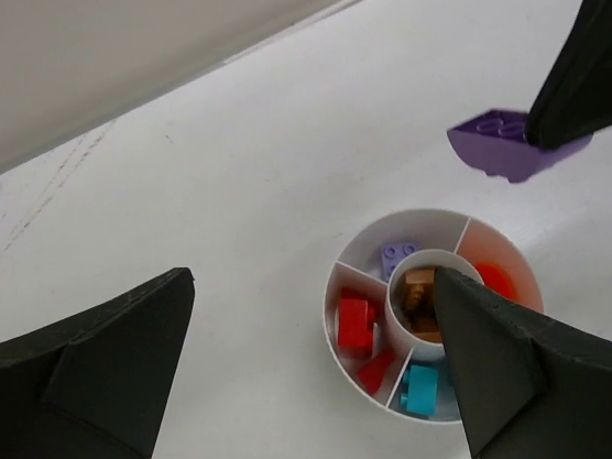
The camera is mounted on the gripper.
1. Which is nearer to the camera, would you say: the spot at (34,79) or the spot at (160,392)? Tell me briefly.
It looks like the spot at (160,392) is nearer.
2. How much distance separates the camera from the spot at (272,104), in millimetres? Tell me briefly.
499 millimeters or so.
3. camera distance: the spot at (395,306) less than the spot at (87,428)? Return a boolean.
False
